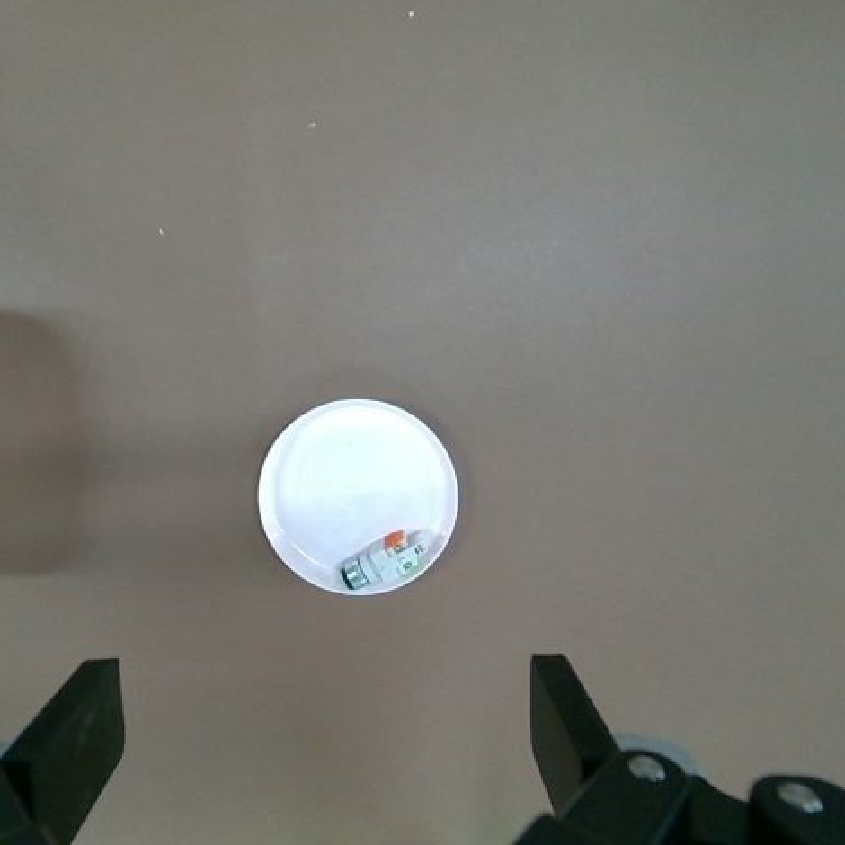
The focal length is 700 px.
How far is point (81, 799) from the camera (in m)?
0.13
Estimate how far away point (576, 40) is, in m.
0.60
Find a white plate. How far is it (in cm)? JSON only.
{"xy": [358, 471], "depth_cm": 65.1}
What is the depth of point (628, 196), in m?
0.62
